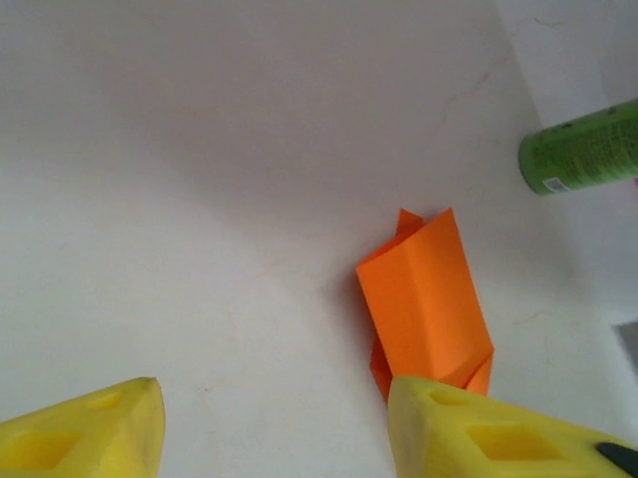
(1) After a left-right mirror of this image, would the can @ (587, 151) sit in the left or right half?
1) left
2) right
Solution: 1) left
(2) Would pushing the can @ (587, 151) toward the gripper mean moving it rightward in the camera's view?
1) no
2) yes
Solution: 1) no
